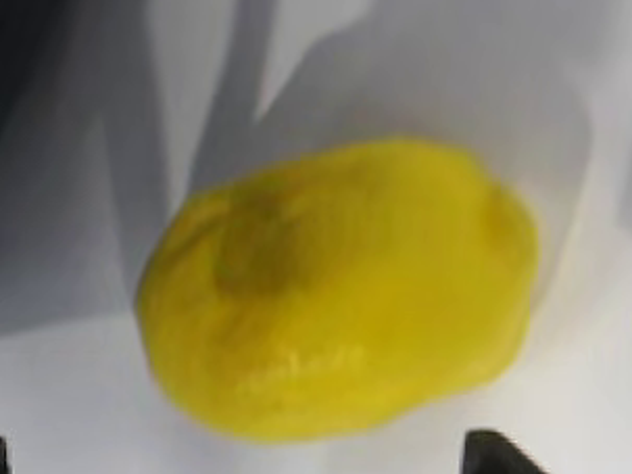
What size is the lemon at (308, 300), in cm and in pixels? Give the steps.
Real size ~ 7.0 cm
Edge pixels: (147, 354), (533, 226)
Size in the image = sqrt((533 - 147)**2 + (354 - 226)**2) = 407 px
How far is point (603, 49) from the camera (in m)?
0.165
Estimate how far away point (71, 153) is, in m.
0.238
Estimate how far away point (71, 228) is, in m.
0.240
